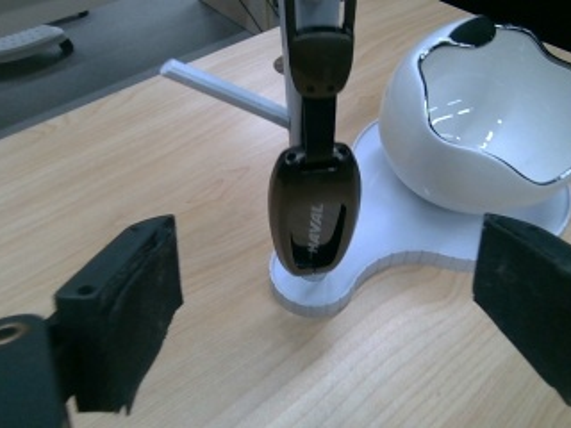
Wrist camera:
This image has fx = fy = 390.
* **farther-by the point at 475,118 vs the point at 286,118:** 143 millimetres
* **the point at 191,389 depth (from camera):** 221 millimetres
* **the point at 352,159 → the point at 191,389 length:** 161 millimetres
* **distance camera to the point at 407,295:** 253 millimetres
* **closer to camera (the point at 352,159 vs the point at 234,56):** the point at 352,159
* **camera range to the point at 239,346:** 236 millimetres
